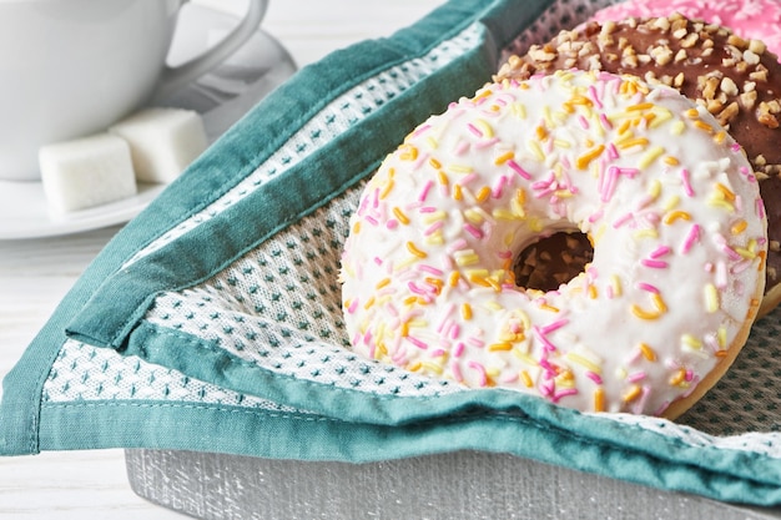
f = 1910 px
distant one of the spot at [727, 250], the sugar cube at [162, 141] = sugar cube at [162, 141]
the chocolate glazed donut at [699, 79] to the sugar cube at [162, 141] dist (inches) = 6.2
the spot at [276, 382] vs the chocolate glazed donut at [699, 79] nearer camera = spot at [276, 382]
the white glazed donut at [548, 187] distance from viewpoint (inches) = 16.1
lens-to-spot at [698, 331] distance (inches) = 15.2
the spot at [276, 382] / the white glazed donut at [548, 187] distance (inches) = 2.9
